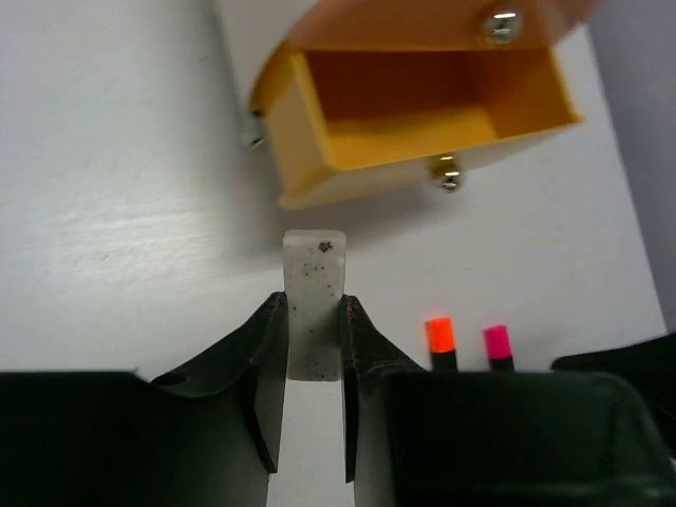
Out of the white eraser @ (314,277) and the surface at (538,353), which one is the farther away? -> the surface at (538,353)
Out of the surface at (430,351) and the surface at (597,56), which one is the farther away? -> the surface at (597,56)
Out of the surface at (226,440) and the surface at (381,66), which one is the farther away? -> the surface at (381,66)
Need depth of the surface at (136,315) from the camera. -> 324 millimetres
